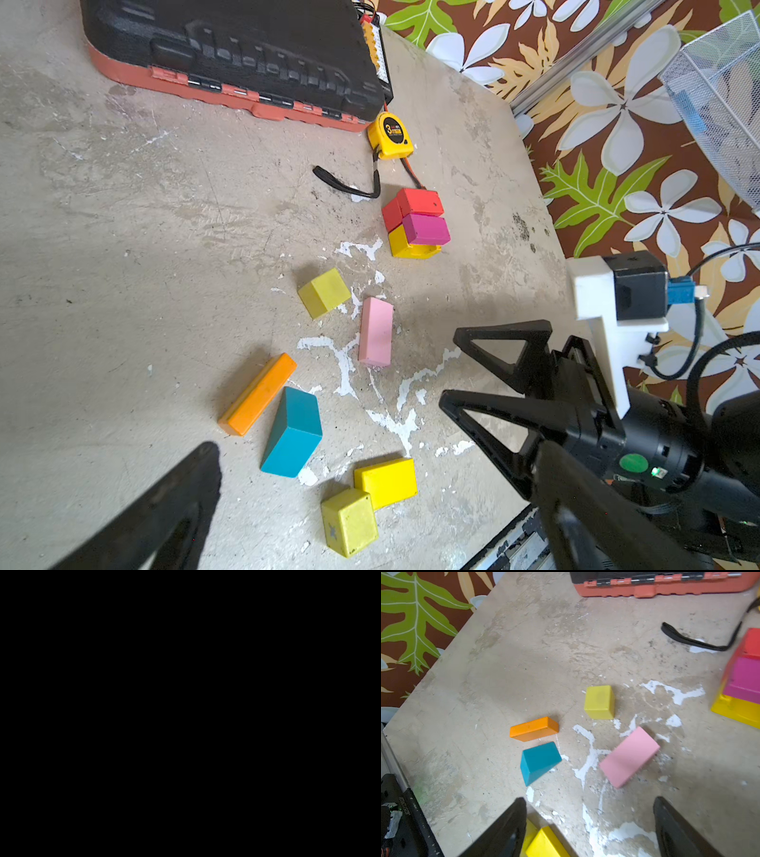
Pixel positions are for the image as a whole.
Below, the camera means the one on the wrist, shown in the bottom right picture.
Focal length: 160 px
Does the ray from the fingers go within 40 mm of the orange bar at (534, 729)?
A) No
B) Yes
A)
I need to line up with the lime cube at (599, 701). How far sideways?
Right: 15 mm.
Would the gripper still be short of the pink bar at (629, 757) after advancing 30 mm in the direction it points?
A) Yes
B) No
A)
What planar nudge makes the fingers point straight at the yellow block at (545, 845)?
A) left: 42 mm; up: 97 mm
B) right: 42 mm; up: 97 mm
C) right: 42 mm; down: 97 mm
D) left: 42 mm; down: 97 mm
D)
